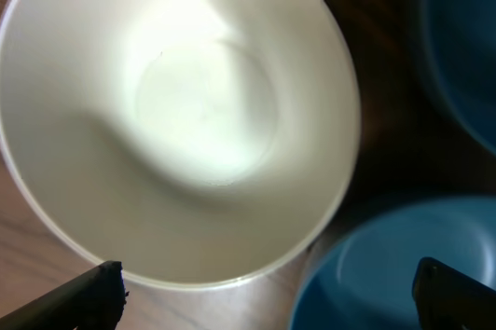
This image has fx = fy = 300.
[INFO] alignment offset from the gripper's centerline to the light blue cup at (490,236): 158 mm right; 60 mm down
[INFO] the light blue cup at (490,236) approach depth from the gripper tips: 93 mm
